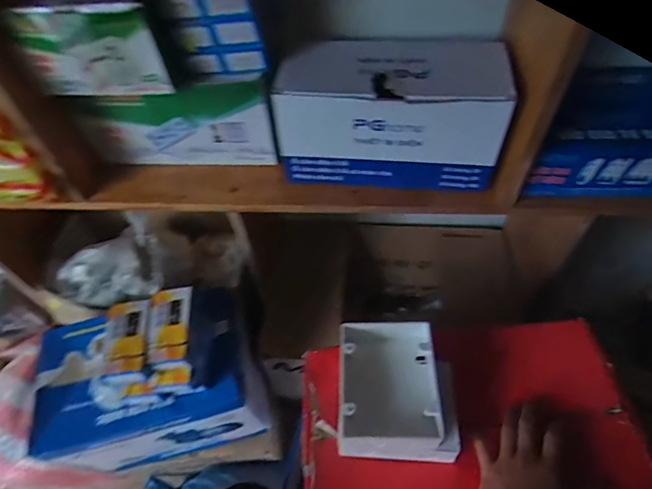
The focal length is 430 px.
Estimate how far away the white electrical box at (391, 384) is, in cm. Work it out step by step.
Opposite edges: (398, 322), (398, 460)
Real span ≈ 16.3 cm
Span in pixels = 460 - 322 = 138 px
Distance from the camera = focal length · real span / span in pixels = 430 · 16.3 / 138 = 50.8 cm
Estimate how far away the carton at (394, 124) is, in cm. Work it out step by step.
Opposite edges: (272, 113), (514, 113)
Real span ≈ 32.9 cm
Span in pixels = 514 - 272 = 242 px
Distance from the camera = focal length · real span / span in pixels = 430 · 32.9 / 242 = 58.5 cm
